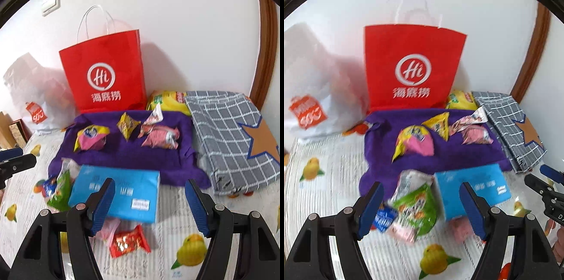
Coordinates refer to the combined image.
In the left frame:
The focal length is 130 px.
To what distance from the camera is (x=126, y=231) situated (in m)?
0.186

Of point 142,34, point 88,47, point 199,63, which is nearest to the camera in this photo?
point 88,47

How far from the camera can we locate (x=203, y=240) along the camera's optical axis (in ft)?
0.539

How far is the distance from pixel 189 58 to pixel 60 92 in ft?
1.487

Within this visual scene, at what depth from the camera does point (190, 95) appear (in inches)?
15.38

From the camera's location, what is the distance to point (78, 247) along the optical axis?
41mm

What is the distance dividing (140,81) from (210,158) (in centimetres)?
25.5

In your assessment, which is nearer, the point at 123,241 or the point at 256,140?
the point at 123,241

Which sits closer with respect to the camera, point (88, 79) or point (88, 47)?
point (88, 47)

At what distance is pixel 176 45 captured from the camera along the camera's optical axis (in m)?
0.343

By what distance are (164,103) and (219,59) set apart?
275mm

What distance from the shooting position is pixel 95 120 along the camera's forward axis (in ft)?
1.376

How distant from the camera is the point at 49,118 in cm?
37.8

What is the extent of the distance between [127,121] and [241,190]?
0.307 meters

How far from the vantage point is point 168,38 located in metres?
0.331

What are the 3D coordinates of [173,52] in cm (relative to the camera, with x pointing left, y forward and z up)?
(-10.7, 36.3, 29.6)

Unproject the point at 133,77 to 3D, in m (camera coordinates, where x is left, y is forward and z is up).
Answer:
(0.018, 0.321, 0.165)
